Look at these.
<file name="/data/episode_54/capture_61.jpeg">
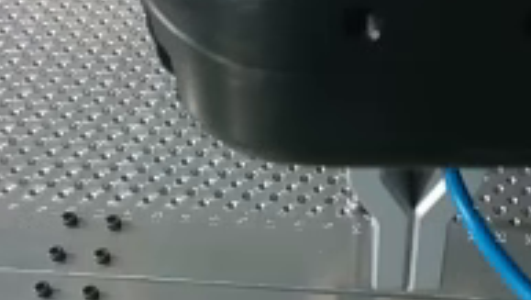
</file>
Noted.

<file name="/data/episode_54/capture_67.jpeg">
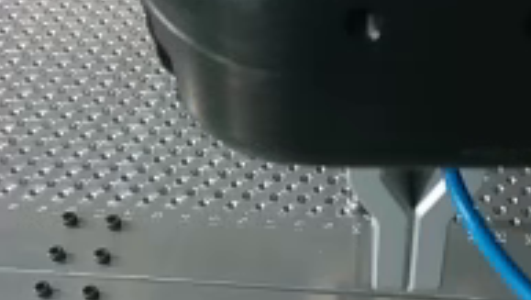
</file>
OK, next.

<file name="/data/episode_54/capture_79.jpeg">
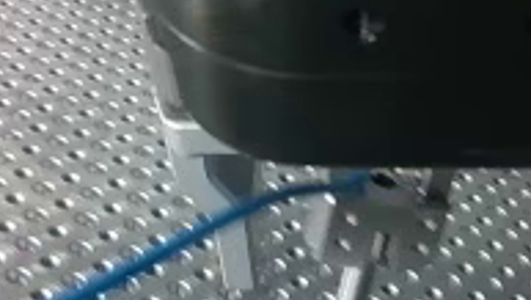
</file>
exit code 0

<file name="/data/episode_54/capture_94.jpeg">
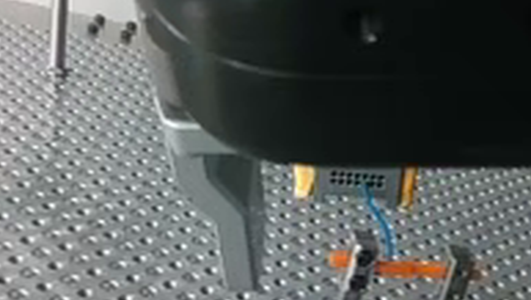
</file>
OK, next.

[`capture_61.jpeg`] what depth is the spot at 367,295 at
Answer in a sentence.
Looking through the camera, the spot at 367,295 is about 53.0 cm away.
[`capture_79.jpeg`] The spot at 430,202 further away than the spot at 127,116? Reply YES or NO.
NO
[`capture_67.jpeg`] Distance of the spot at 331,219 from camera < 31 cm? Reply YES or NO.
NO
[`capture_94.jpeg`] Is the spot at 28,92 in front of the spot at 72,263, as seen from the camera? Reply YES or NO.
NO
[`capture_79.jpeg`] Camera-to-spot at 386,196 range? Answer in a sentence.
The estimated depth of the spot at 386,196 from the camera is 18.5 cm.
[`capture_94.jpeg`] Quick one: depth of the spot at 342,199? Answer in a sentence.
The spot at 342,199 appears at a camera distance of 58.3 cm.
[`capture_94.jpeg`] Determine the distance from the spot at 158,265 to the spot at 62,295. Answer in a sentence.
Measured point to point, the spot at 158,265 and the spot at 62,295 are 5.9 cm apart.
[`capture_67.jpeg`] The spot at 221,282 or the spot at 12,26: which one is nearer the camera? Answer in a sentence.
Between the spot at 221,282 and the spot at 12,26, the one more in the foreground is the spot at 221,282.
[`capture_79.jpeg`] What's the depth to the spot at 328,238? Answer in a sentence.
From the look of it, the spot at 328,238 is 18.6 cm from the camera.
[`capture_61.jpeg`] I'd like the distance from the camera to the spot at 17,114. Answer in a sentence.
Looking through the camera, the spot at 17,114 is about 67.2 cm away.
